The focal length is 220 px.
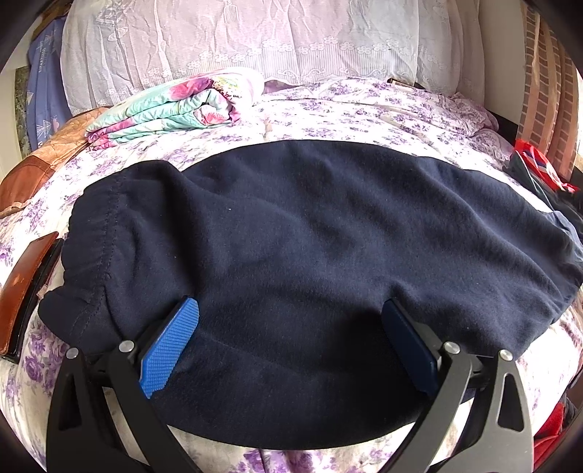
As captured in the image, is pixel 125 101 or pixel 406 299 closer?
pixel 406 299

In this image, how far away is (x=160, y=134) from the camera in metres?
0.373

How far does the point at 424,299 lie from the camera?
3.86 inches

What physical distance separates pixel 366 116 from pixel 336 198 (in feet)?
1.880

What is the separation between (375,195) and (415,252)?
42mm

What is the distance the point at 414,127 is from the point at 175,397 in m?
0.701

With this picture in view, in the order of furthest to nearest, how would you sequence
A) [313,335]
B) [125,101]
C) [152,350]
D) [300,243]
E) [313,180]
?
[125,101] > [313,180] > [300,243] > [313,335] > [152,350]

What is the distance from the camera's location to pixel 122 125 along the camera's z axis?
0.363 metres

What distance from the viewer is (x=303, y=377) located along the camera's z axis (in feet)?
0.260

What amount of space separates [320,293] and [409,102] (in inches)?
30.90

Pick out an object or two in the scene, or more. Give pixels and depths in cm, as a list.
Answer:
- dark pants (291,237): 11.7 cm
- folded quilt (171,106): 35.9 cm
- bed (346,108): 57.2 cm

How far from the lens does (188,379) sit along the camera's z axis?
73mm

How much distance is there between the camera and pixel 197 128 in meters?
0.387

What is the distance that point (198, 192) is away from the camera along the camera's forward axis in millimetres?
119

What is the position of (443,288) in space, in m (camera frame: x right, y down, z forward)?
(0.085, 0.028, 0.101)

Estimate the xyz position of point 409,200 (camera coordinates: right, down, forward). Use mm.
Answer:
(78, -25, 130)

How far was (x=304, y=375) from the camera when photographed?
8.0 centimetres

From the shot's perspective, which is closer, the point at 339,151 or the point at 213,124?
the point at 339,151
